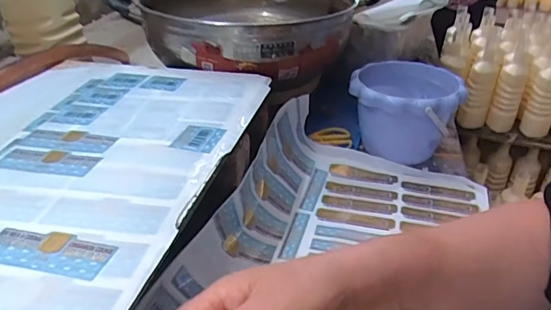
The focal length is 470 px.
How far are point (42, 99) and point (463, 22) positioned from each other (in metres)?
1.217

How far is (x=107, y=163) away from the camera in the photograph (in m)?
0.427

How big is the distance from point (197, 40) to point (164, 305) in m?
0.320

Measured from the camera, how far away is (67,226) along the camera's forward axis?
35.9cm

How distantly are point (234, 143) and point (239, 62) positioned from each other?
162 mm

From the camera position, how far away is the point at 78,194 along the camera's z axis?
394 millimetres

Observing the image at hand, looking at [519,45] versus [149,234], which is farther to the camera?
[519,45]

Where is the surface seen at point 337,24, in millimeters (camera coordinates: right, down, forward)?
(82, -173, 616)

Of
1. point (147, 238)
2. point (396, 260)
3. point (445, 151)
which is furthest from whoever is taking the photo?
point (445, 151)

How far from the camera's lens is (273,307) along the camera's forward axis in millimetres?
258

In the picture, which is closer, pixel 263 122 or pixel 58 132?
pixel 58 132

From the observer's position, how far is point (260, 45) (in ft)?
1.888

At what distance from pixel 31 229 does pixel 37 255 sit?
1.27 inches

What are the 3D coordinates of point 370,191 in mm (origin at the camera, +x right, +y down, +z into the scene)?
(124, 48, 612)

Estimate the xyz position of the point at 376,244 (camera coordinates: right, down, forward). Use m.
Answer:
(0.065, 0.057, 0.304)

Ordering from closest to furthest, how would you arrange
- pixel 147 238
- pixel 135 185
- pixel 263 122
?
pixel 147 238 → pixel 135 185 → pixel 263 122

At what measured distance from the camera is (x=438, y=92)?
69.6cm

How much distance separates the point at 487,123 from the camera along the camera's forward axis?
132.3 cm

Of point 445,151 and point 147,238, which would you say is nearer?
point 147,238

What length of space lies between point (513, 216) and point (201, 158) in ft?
0.866

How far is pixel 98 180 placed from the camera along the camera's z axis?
405 millimetres

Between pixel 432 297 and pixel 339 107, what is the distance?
527 mm

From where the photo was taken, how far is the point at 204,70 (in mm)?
606
